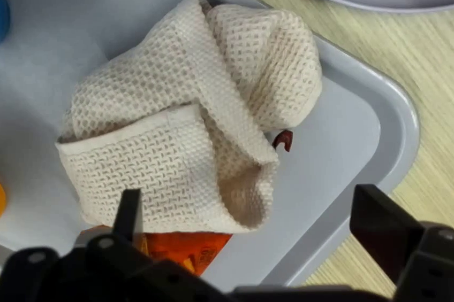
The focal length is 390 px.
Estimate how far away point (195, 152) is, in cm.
21.8
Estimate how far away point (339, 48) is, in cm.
23.9
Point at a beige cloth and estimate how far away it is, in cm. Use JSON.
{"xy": [216, 83], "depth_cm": 20.9}
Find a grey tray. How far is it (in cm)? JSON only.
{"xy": [88, 12], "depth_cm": 25.7}
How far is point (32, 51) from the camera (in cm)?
27.3
